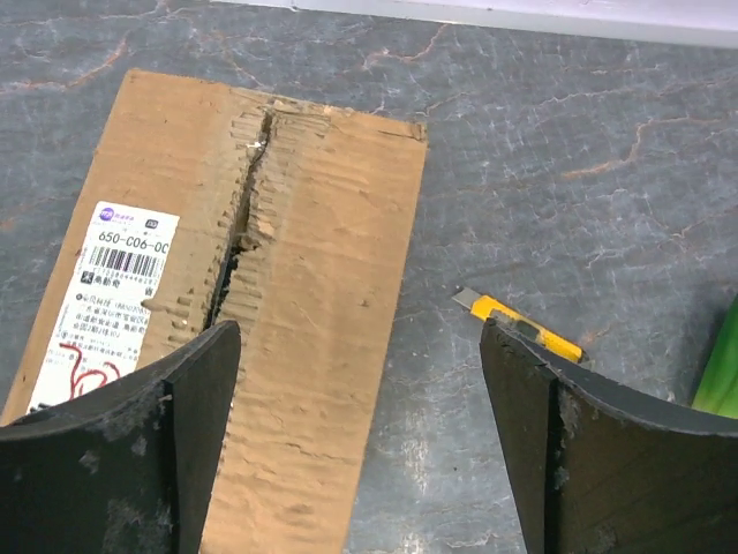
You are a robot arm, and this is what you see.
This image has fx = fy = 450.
If this photo were cropped to just its left half, would most of the yellow cutter survive the crop? no
Swinging the camera right or left would put the yellow cutter closer to the centre of view. Which is it? right
